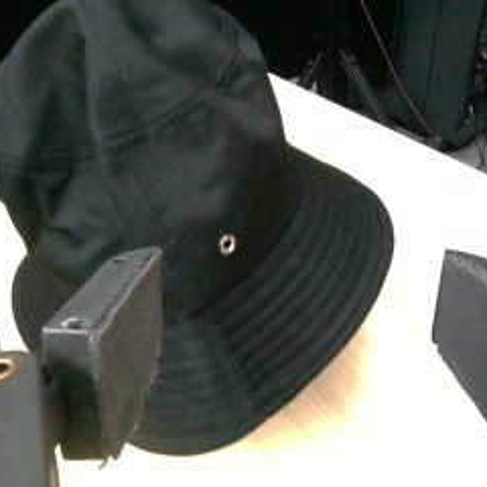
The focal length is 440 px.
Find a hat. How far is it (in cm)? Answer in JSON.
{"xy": [141, 157], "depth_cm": 18.8}
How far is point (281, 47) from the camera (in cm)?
144.6
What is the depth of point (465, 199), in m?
0.425
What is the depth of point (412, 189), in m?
0.444
